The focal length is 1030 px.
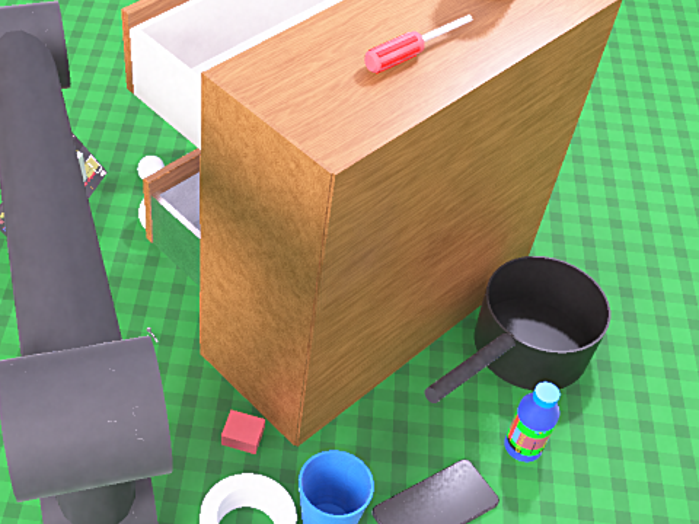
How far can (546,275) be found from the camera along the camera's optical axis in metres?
1.524

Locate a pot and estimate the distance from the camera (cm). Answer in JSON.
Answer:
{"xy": [538, 318], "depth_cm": 154.3}

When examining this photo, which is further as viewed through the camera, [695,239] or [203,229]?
[695,239]

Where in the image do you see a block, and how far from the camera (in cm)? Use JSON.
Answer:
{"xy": [242, 431], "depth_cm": 133.7}

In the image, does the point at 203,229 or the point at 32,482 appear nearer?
the point at 32,482

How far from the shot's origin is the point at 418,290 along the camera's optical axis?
52.33 inches

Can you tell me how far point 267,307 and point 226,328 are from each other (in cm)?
13.2

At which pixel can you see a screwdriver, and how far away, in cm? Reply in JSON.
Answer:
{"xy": [404, 47], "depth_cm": 108.9}

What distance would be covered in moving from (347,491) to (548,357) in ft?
1.086

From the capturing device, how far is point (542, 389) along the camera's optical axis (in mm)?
1308

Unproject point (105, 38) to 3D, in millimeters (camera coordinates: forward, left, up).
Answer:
(1875, 449, 413)

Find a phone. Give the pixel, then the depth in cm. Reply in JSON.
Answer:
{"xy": [434, 507], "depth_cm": 131.5}

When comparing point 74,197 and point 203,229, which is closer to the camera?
point 74,197

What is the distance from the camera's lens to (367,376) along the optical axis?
4.549ft

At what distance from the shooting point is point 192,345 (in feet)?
4.739

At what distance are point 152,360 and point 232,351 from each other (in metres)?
0.605

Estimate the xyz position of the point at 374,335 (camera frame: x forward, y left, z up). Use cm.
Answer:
(131.5, -3.2, -9.3)

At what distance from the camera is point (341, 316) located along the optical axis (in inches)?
47.27

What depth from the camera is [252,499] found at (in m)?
1.279

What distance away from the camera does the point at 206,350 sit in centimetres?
141.5

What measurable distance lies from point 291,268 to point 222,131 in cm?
16.7
